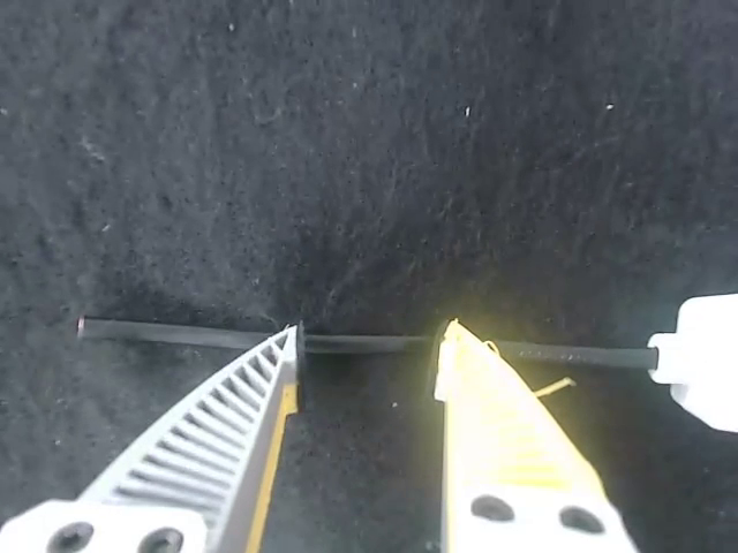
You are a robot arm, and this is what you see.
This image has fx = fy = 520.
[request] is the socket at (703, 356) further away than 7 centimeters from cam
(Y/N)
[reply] Y
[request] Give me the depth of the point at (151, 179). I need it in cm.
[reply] The camera is 11.6 centimeters from the point at (151, 179).
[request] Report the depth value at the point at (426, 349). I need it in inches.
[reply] I'd say 4.9 inches.
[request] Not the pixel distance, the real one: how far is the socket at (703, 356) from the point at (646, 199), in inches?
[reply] It comes to 1.4 inches.
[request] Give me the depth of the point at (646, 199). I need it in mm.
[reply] It's 122 millimeters away.
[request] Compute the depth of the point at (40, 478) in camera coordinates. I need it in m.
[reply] Close to 0.124 meters.
